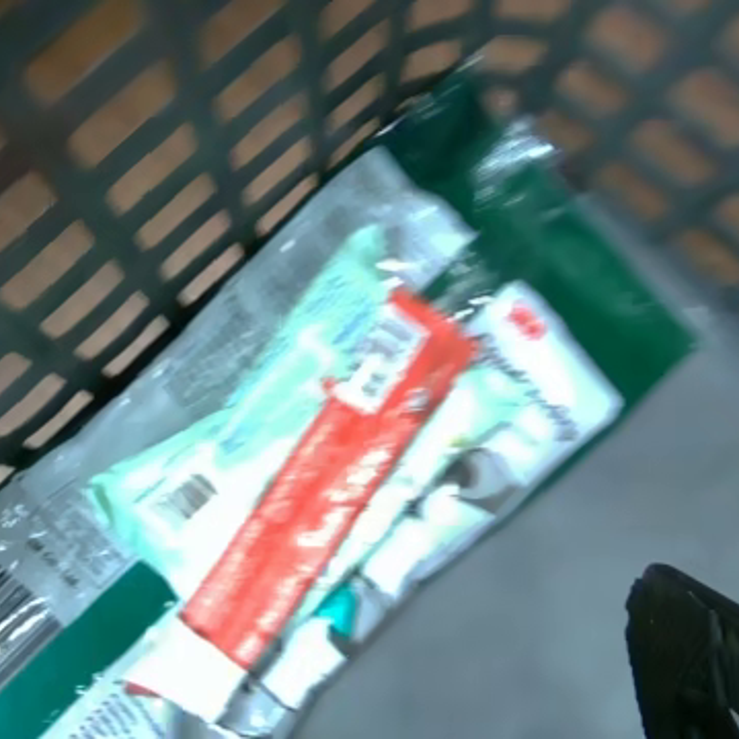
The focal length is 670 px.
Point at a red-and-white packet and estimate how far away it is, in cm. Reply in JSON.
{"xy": [237, 612], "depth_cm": 19.6}
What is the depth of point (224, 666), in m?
0.195
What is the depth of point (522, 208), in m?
0.238
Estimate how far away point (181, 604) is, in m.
0.222
